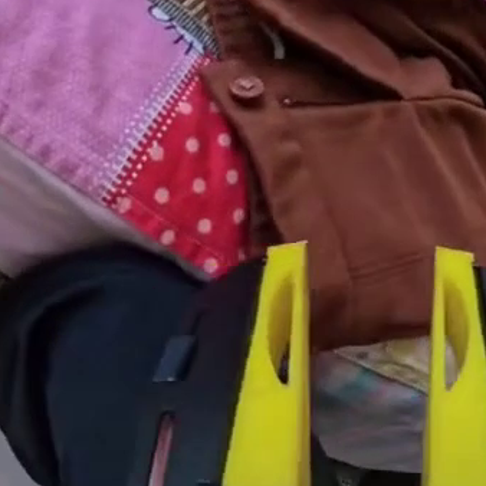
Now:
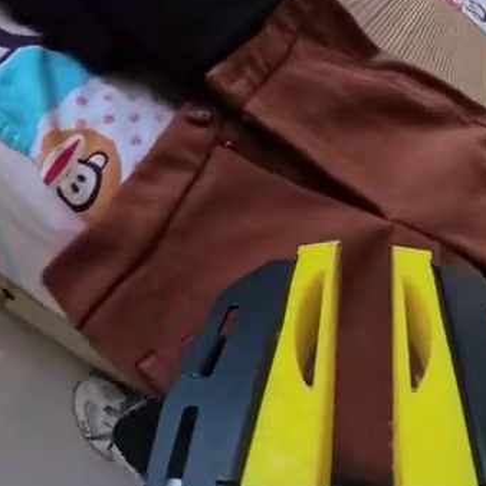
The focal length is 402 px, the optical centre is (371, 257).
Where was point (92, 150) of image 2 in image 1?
out of view
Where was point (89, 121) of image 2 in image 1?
out of view
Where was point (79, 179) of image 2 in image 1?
out of view
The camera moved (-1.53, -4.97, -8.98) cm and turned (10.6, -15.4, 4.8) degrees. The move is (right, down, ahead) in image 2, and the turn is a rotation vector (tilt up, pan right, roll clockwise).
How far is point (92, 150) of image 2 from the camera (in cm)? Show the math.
In image 1: out of view, so can't triangulate
Estimated depth ≈ 26.3 cm
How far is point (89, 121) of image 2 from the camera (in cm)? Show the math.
In image 1: out of view, so can't triangulate
Estimated depth ≈ 26.4 cm
